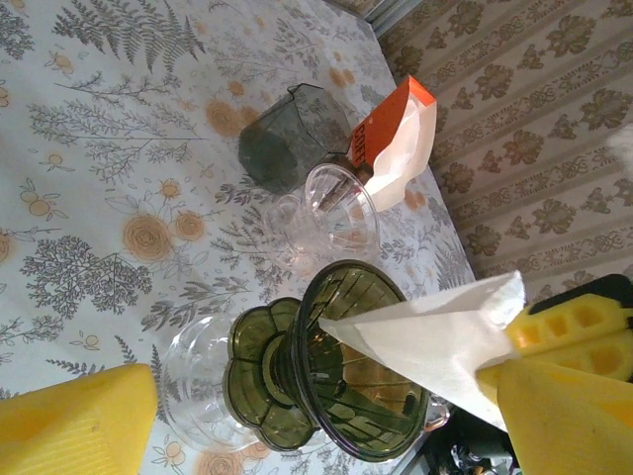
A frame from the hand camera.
the point at (399, 274) camera range (centimeters):
57.1
distance to the point at (619, 146) minus distance to the point at (346, 170) (centimeters):
21.3
farthest of the point at (15, 96) and the point at (37, 431):
point at (15, 96)
distance from camera to the point at (247, 19) (centimeters):
52.0
